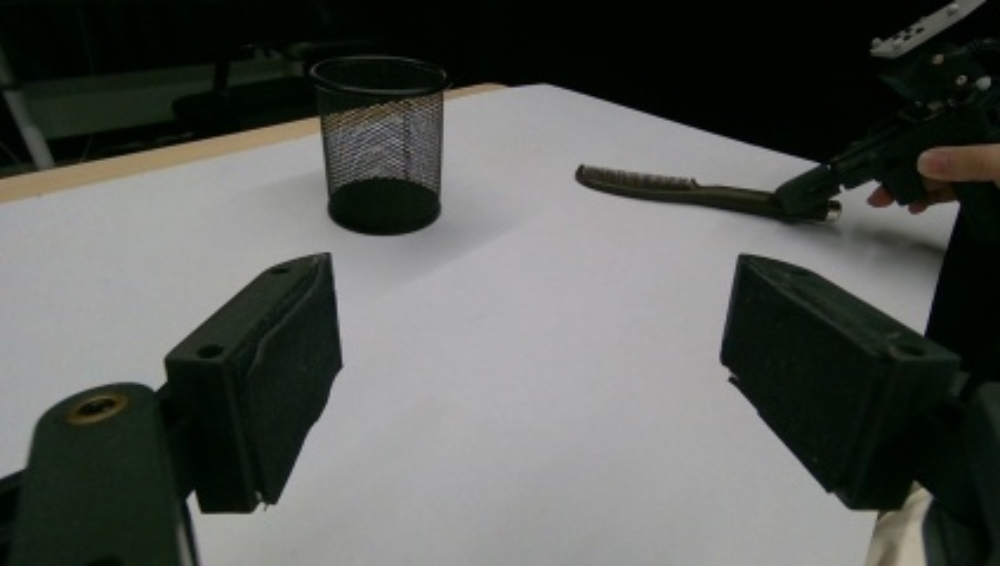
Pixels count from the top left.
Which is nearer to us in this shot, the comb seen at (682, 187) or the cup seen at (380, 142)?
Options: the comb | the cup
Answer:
the cup
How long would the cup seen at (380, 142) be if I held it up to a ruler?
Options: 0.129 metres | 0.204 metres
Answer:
0.129 metres
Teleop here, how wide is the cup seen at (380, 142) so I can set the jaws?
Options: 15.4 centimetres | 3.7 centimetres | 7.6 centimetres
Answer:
7.6 centimetres
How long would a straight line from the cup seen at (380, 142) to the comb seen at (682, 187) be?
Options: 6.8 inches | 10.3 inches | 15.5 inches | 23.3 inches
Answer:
10.3 inches
